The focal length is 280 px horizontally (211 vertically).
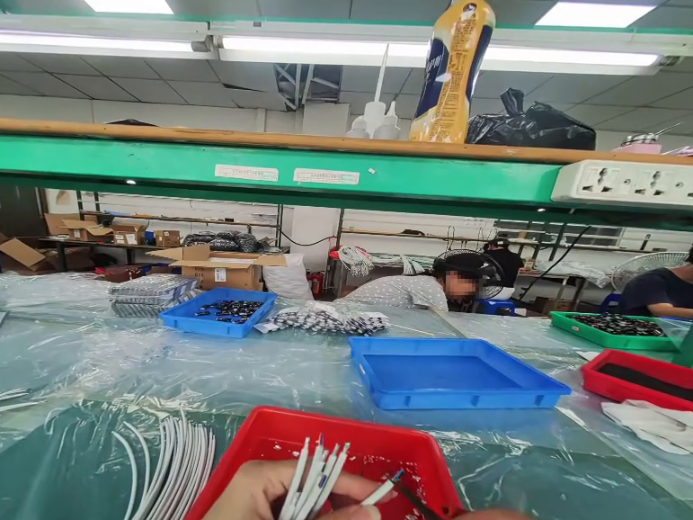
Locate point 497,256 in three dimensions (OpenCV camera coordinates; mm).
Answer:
(1357, -25, 2795)

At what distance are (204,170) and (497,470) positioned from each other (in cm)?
63.5

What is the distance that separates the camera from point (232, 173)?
1.084 ft

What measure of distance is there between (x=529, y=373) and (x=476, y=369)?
0.100 meters

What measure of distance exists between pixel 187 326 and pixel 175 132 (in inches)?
24.26

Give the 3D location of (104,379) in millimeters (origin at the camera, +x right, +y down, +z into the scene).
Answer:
(-434, 283, 424)

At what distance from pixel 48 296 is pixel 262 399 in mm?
947

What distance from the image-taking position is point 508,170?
35.7 centimetres

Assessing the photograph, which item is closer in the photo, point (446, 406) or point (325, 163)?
point (325, 163)

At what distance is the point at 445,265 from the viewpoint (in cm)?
132.9

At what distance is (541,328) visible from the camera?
1092 millimetres

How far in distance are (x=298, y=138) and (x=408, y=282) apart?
1029mm

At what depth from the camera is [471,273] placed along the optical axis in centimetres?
126.7

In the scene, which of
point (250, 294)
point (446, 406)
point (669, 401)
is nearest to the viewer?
point (446, 406)

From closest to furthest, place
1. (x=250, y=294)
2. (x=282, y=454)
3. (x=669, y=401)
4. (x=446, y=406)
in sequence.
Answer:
(x=282, y=454), (x=446, y=406), (x=669, y=401), (x=250, y=294)

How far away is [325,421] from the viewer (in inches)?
14.11

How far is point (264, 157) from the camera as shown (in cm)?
33.3

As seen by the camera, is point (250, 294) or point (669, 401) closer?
point (669, 401)

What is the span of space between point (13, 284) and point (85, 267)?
3.116 m

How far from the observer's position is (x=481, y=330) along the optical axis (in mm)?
990

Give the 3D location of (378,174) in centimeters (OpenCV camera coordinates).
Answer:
(3.4, -12.8, 34.5)

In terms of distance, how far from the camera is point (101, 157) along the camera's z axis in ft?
1.047

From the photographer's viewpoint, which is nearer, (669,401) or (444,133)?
(444,133)
